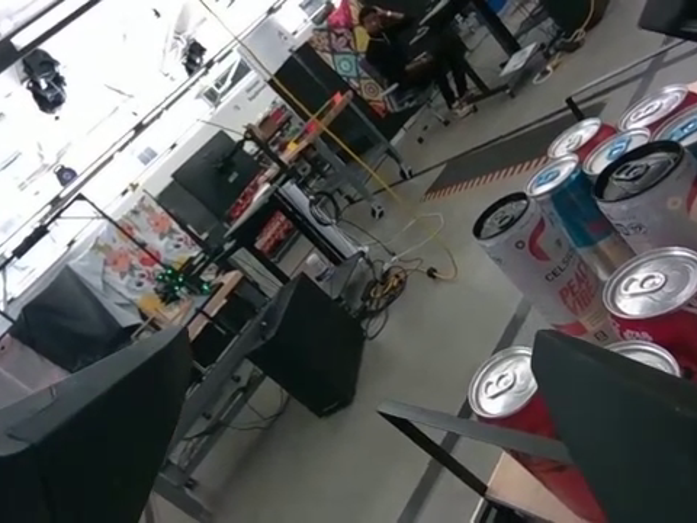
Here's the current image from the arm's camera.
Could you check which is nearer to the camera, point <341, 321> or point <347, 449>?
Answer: point <347, 449>
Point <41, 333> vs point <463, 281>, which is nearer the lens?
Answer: point <463, 281>
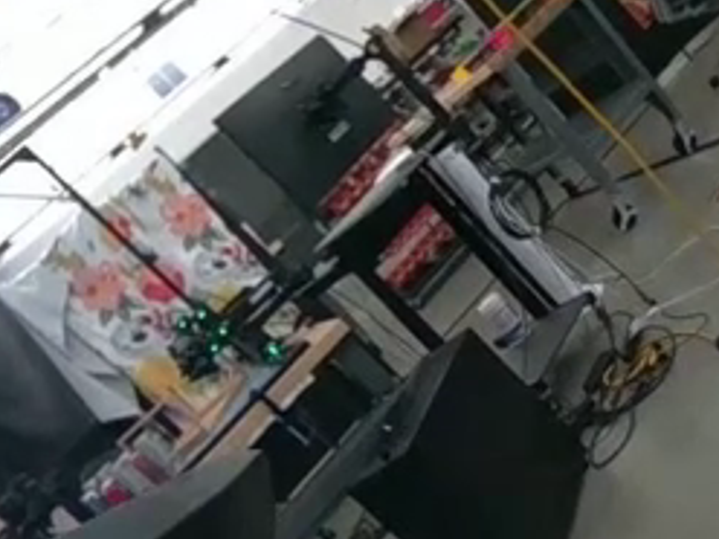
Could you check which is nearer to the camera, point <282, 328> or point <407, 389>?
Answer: point <407, 389>
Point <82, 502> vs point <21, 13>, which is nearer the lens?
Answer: point <82, 502>
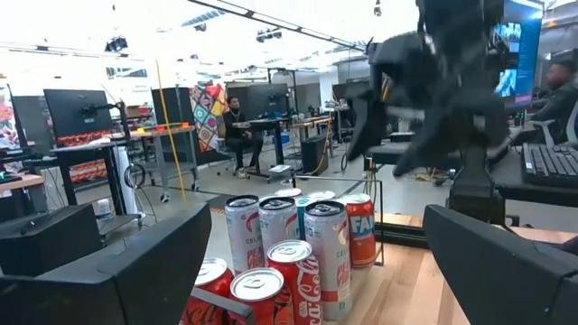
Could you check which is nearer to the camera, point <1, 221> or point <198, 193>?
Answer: point <1, 221>
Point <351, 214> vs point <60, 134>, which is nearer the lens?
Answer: point <351, 214>
